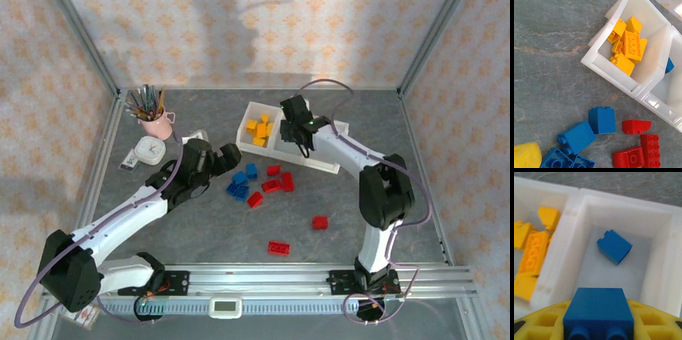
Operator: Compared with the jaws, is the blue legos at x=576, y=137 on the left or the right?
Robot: Left.
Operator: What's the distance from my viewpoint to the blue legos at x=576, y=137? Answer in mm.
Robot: Approximately 224 mm.
